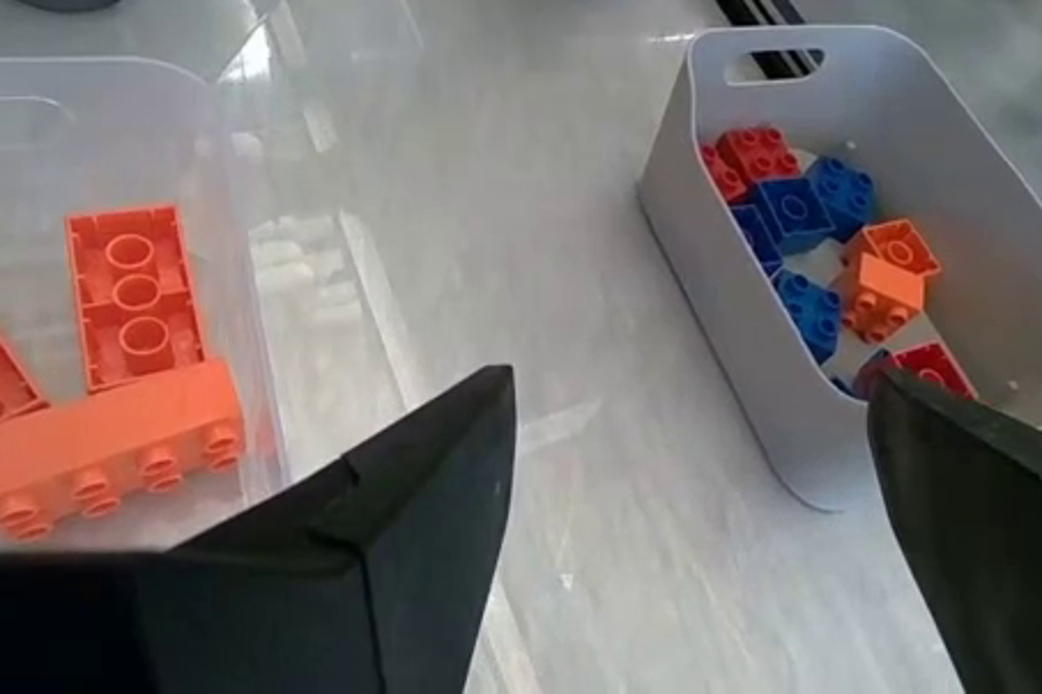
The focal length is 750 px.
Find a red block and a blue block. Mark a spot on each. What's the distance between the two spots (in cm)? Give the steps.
Red block: at (127, 249), depth ~ 22.7 cm
Blue block: at (792, 210), depth ~ 35.2 cm
Offset across the image ~ 23.3 cm
Depth offset = 35.2 - 22.7 = 12.5 cm
Distance = sqrt(offset across the image**2 + depth offset**2) = sqrt(23.3**2 + 12.5**2) = 26.4 cm
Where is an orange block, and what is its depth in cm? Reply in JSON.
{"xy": [51, 465], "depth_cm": 18.4}
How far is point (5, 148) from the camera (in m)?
0.271
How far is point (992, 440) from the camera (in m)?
0.079
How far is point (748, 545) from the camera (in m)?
0.279
